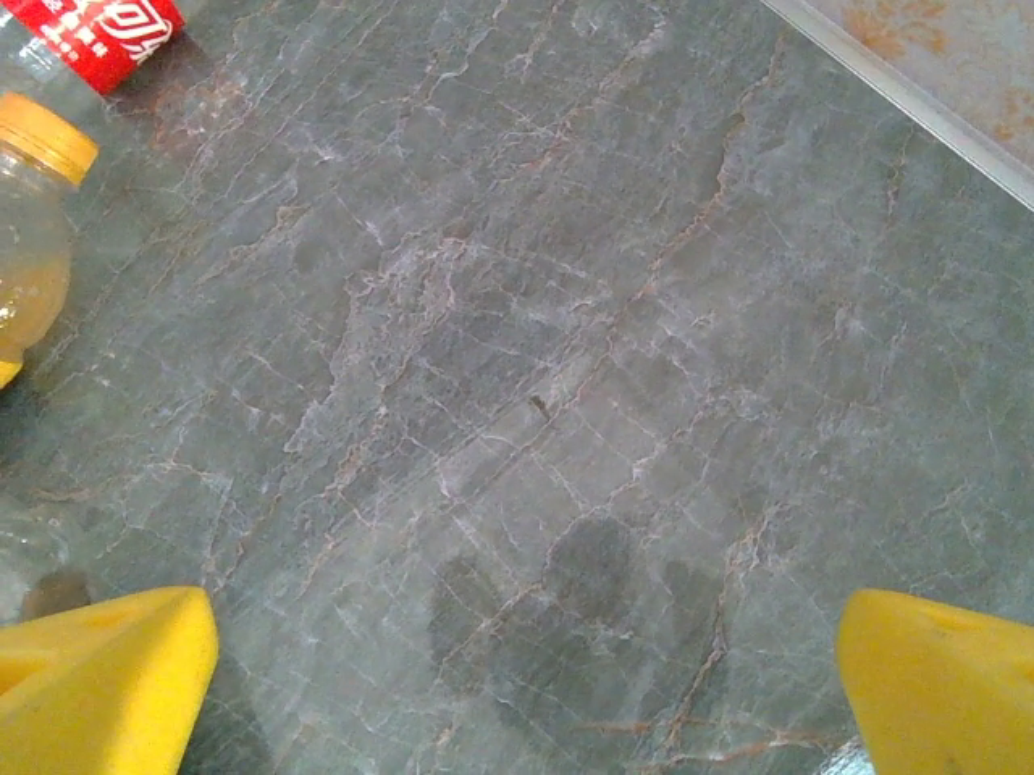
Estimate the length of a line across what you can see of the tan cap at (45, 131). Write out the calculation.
True size ≈ 1.6 cm
Edge pixels: (30, 157), (55, 115)
Apparent size = √((55 - 30)² + (157 - 115)²) = 49 px
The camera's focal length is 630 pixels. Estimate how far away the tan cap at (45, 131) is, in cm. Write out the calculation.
Depth = focal length · true size / apparent size = 630 · 1.6 / 49 = 20.6 cm
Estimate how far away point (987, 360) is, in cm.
20.1
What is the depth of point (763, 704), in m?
0.18
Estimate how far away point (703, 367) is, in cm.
21.0
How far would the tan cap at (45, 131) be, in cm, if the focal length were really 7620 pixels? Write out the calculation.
Depth = focal length · true size / apparent size = 7620 · 1.6 / 49 = 248.8 cm
